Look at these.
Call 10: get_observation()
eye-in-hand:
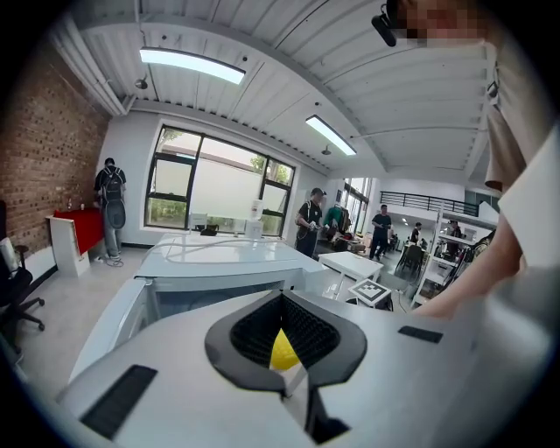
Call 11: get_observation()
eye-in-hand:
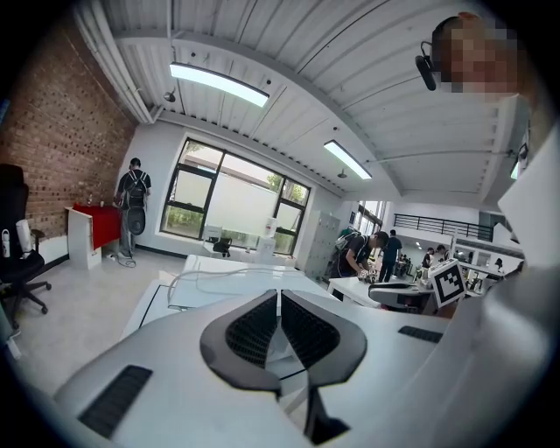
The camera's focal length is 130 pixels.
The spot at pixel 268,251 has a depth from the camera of 10 ft.
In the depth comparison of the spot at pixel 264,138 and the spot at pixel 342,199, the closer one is the spot at pixel 264,138.
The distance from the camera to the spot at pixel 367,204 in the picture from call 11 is 15 ft.
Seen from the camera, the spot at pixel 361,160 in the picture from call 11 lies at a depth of 7 ft.
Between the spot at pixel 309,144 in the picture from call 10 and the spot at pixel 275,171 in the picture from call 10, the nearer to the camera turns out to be the spot at pixel 309,144 in the picture from call 10.
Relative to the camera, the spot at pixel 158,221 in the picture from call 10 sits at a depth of 8 ft.
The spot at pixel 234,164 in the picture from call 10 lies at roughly 10 ft from the camera.
